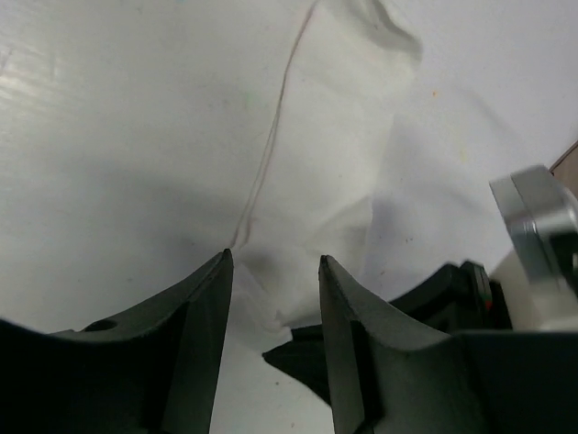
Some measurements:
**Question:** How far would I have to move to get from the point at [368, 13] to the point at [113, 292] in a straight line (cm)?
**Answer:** 22.9 cm.

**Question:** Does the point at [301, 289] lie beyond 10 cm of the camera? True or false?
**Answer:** True.

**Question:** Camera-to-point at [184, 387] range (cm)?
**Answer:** 8.4 cm.

